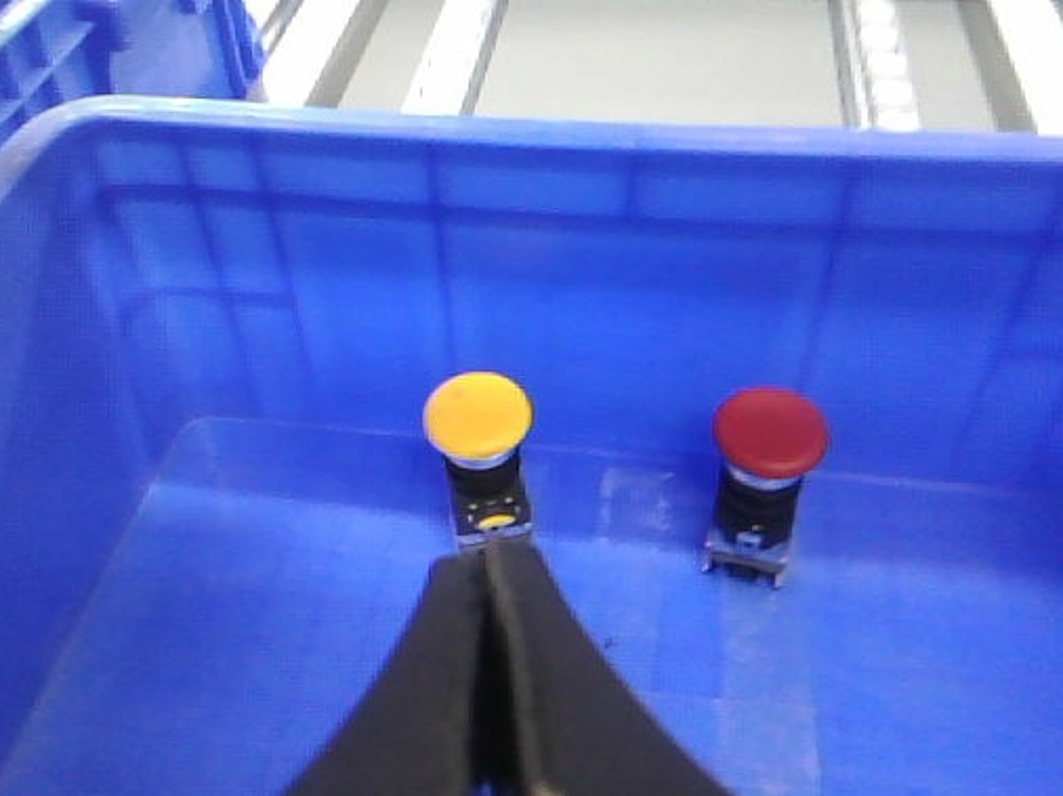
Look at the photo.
- Vertically in the frame, which direction is the blue crate near <112, 557> from the red button near <772, 431>: down or up?
= down
- Where the yellow button near <477, 416> is the reference, is the blue crate near <112, 557> right or left of it in the photo?
= left
- The yellow button near <477, 416> remains still. In the picture, must the blue crate near <112, 557> travel down or up to get to it?
= up
- In the frame, is the red button near <772, 431> to the right or to the left of the yellow button near <477, 416>?
= right
